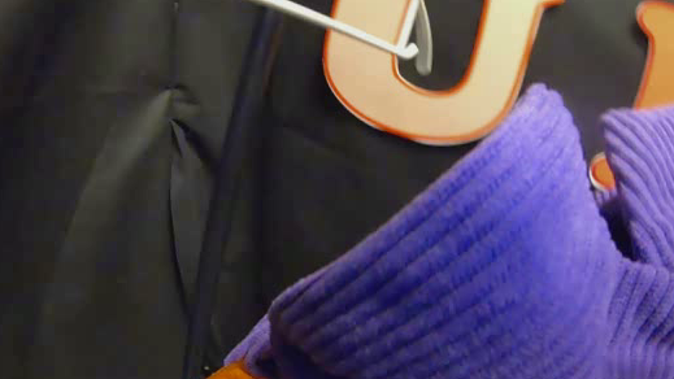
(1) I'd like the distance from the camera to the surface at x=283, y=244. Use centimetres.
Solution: 72.3 centimetres
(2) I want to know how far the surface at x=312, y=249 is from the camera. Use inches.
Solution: 27.8 inches
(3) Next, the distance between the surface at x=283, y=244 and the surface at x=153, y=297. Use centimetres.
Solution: 27.8 centimetres
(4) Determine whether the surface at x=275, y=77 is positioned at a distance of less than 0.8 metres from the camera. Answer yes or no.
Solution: yes
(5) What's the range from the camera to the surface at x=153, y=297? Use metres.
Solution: 0.705 metres
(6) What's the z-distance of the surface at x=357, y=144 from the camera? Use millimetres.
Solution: 614 millimetres
